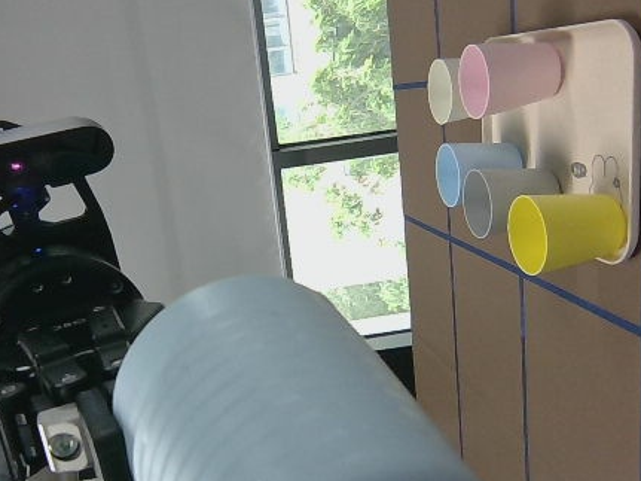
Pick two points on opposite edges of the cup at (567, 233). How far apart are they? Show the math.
True span: about 6.5 cm
Opposite edges: (566, 195), (568, 265)
Span in pixels = sqrt((568 - 566)^2 + (265 - 195)^2) = 70 px
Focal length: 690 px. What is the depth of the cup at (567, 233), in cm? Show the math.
Distance from the camera = focal length * true span / span in pixels = 690 * 6.5 / 70 = 64.1 cm
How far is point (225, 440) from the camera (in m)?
0.138
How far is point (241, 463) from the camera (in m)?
0.131
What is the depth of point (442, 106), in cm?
82.7
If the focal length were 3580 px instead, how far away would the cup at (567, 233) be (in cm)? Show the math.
Distance from the camera = focal length * true span / span in pixels = 3580 * 6.5 / 70 = 332.4 cm
